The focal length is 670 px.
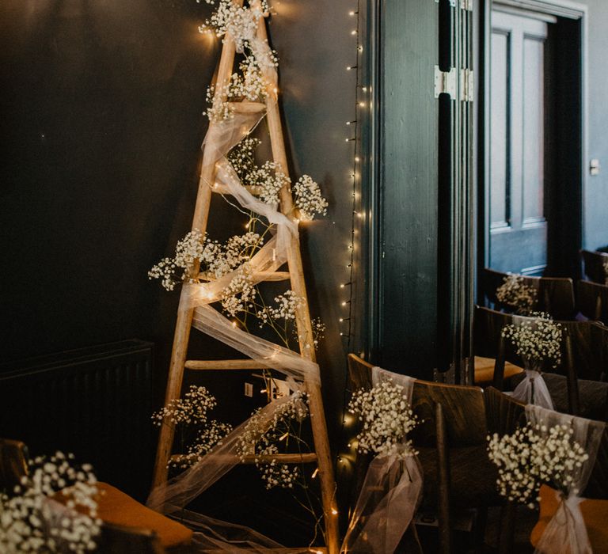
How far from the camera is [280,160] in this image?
114 inches

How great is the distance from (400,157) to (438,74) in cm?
47

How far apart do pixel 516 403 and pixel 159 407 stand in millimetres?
1755

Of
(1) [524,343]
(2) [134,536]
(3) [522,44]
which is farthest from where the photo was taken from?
(3) [522,44]

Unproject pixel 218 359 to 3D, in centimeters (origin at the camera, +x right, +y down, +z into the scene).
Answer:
(-43, 42, 340)

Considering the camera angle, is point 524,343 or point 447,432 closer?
point 447,432

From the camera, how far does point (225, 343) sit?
328 cm

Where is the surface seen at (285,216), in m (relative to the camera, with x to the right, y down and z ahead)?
(-0.08, -0.26, 2.91)

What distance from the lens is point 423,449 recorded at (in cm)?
268

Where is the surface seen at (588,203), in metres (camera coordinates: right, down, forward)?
(2.19, -0.57, 5.20)

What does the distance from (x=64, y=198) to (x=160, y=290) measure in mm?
611

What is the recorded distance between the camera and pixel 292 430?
3.20 meters

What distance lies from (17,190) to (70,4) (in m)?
0.78

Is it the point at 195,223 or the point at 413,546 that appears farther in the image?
the point at 195,223

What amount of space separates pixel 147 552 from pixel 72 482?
1402 mm

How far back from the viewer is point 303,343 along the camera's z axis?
113 inches

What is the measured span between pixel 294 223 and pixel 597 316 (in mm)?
1732

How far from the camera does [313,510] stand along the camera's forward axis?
309 cm

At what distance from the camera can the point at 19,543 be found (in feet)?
4.72

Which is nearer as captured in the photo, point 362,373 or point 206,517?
point 362,373

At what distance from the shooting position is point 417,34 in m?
2.89

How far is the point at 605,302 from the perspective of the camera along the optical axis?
349 cm

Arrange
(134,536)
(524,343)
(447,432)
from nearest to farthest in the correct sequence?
(134,536)
(447,432)
(524,343)
